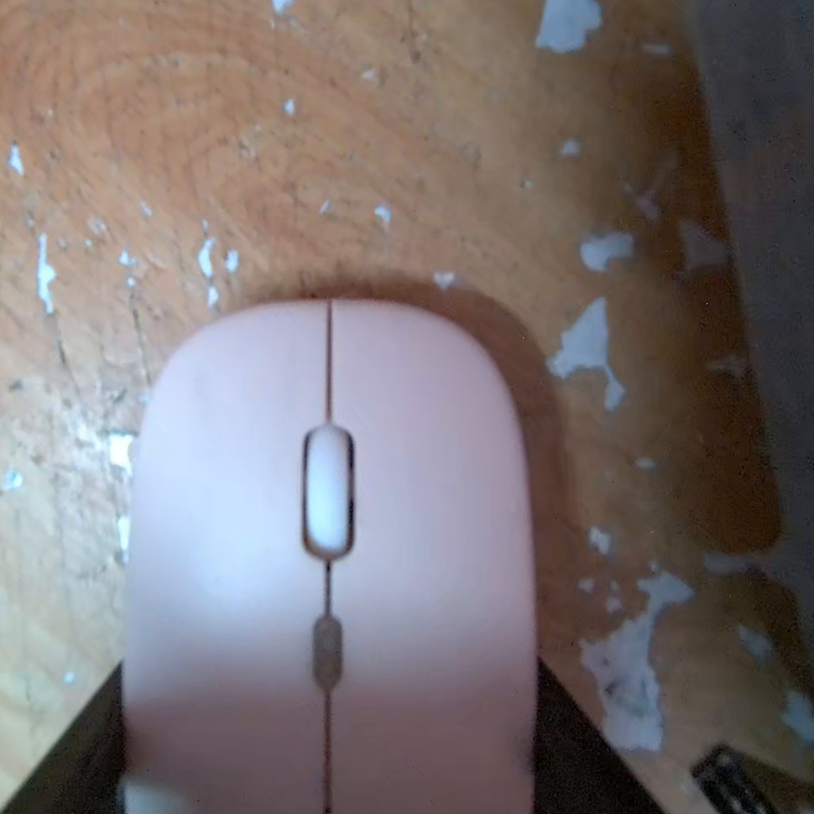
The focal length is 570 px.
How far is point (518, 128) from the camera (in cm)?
9.4
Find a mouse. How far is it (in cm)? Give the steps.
Location: (312, 602)
Endpoints: (126, 586), (534, 586)
Size in the image = 534 − 126 = 408 px
Actual size ≈ 5.4 cm
Depth = focal length × actual size / size in the image = 570 × 5.4 / 408 = 7.5 cm
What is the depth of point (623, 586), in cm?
9.8
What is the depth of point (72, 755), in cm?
7.0
